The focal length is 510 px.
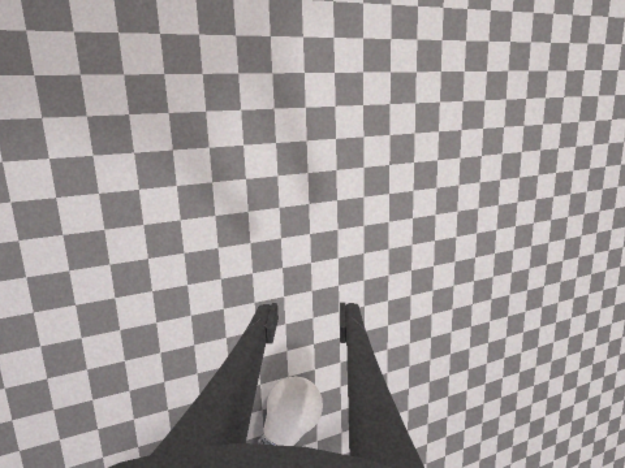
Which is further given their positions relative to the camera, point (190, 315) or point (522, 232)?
point (522, 232)

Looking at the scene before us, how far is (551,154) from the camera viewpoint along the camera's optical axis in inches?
8.41

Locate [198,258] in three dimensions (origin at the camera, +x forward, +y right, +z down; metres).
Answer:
(0.163, -0.036, 0.008)

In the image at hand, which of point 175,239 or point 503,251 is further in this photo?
point 503,251

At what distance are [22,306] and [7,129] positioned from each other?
0.049 metres

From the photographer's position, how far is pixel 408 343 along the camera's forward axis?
207 mm

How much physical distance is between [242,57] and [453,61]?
0.258 feet

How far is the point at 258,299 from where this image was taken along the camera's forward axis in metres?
0.175

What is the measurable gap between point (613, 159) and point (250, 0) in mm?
181

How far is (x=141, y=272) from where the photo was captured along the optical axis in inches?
6.18

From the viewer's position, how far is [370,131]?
17.6 cm

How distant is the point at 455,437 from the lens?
23.3 centimetres

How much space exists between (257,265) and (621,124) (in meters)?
0.180

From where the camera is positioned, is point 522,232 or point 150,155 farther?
point 522,232

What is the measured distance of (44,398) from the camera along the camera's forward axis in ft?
0.508

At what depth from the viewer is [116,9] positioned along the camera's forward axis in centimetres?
13.7

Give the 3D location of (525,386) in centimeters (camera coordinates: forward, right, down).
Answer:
(24.5, 10.5, 7.5)
